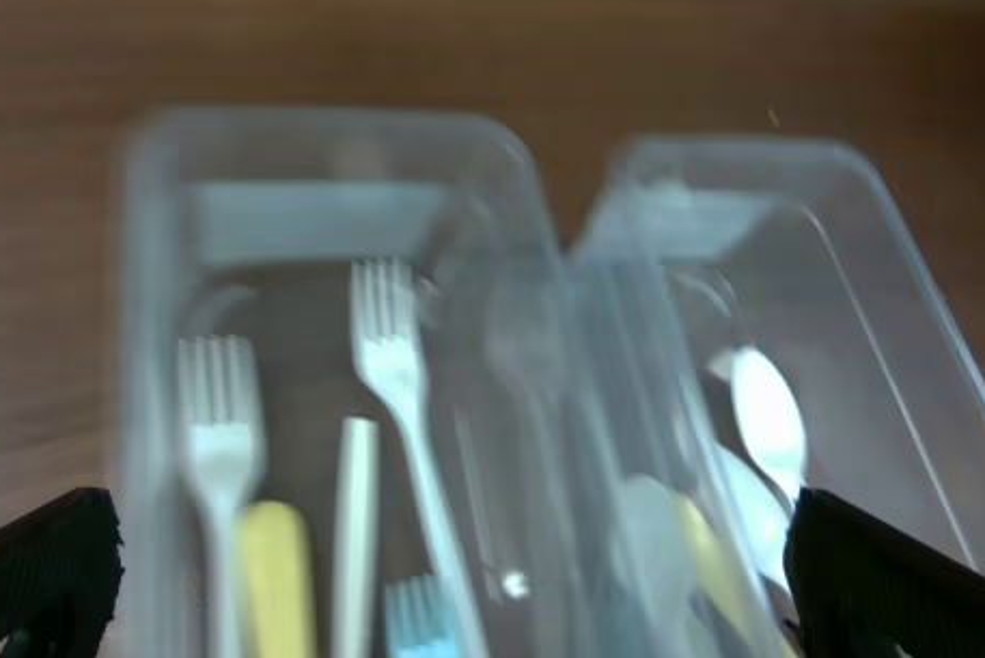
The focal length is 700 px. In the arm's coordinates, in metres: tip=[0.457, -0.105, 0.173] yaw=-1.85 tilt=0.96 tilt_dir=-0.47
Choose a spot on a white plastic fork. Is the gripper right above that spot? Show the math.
White plastic fork: pixel (218, 378)
Going straight down, the gripper lands at: (315, 595)
Error right in the picture ≈ -0.045 m
Error up in the picture ≈ 0.077 m
Picture right, in the arm's axes = (cos(yaw), sin(yaw)) = (cos(-1.85), sin(-1.85)) = (-0.276, -0.961)
Picture up, in the arm's axes = (-sin(yaw), cos(yaw)) = (0.961, -0.276)
Move = error right · picture right + error up · picture up = -0.045 · (-0.276, -0.961) + 0.077 · (0.961, -0.276) = (0.086, 0.022) m
Goal = tip + move = (0.457, -0.105) + (0.086, 0.022) = (0.543, -0.083) m
Length of the move = √(0.086² + 0.022²) = 0.089 m
Lined up (within 0.02 m)? 0.089 ≥ 0.02, so no
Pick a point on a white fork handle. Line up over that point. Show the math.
White fork handle: pixel (438, 525)
Going straight down, the gripper lands at: (315, 595)
Error right in the picture ≈ 0.045 m
Error up in the picture ≈ 0.027 m
Picture right, in the arm's axes = (cos(yaw), sin(yaw)) = (cos(-1.85), sin(-1.85)) = (-0.276, -0.961)
Picture up, in the arm's axes = (-sin(yaw), cos(yaw)) = (0.961, -0.276)
Move = error right · picture right + error up · picture up = 0.045 · (-0.276, -0.961) + 0.027 · (0.961, -0.276) = (0.014, -0.051) m
Goal = tip + move = (0.457, -0.105) + (0.014, -0.051) = (0.471, -0.156) m
Length of the move = √(0.014² + (-0.051)²) = 0.053 m
Already lined up (within 0.02 m)? 0.053 ≥ 0.02, so no
